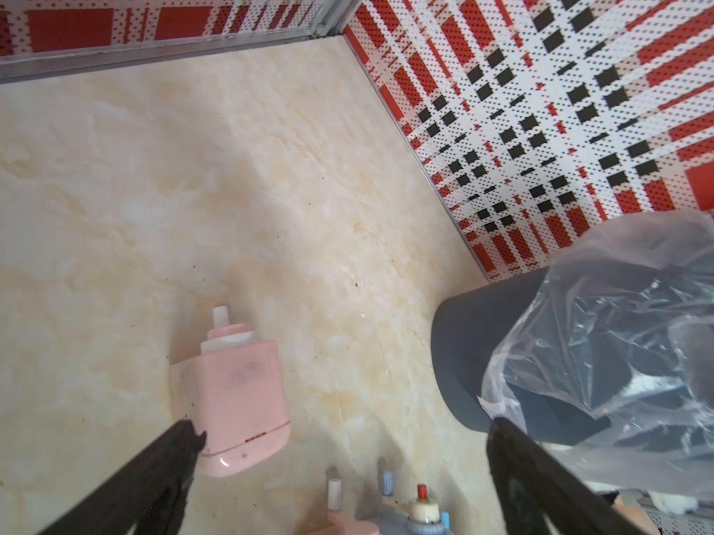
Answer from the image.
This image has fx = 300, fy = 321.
Input: Under 14 cm from the camera, the pink sharpener near (239, 394)? (Y/N)
Output: N
Input: Of pixel (601, 504) and pixel (683, 364), which one is farther from the camera?
Output: pixel (683, 364)
Input: Estimate the true distance between the pink sharpener near (239, 394) and pixel (276, 215). I need it in cm. Digits only.
Output: 19.3
Input: In this picture, how far from the camera is pixel (1, 56)? I need it in cm. Digits only.
Output: 22.0
Input: how far away is pixel (198, 183) from the camera in this shot
I need it in cm. Digits only.
Output: 27.2
Input: I'd like the distance from the camera to pixel (361, 295). I need it in cm. Digits only.
Output: 37.6
Input: Depth ordering question: pixel (78, 359) in front of pixel (276, 215) relative to the camera? (Y/N)
Output: Y
